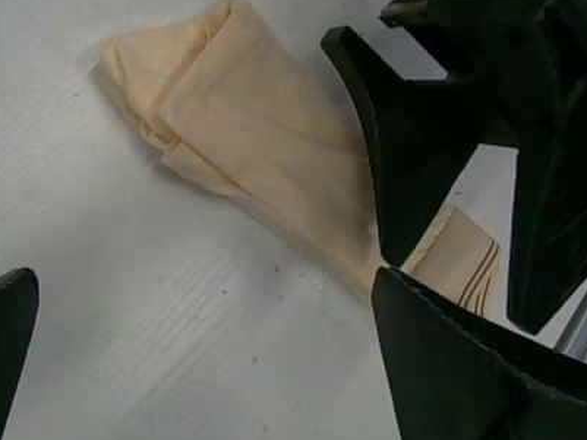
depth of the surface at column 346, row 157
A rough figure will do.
35 centimetres.

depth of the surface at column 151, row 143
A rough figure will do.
29 centimetres.

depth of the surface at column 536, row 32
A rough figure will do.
18 centimetres.

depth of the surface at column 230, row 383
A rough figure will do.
30 centimetres.

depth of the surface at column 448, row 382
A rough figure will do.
10 centimetres.

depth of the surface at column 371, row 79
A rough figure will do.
27 centimetres.

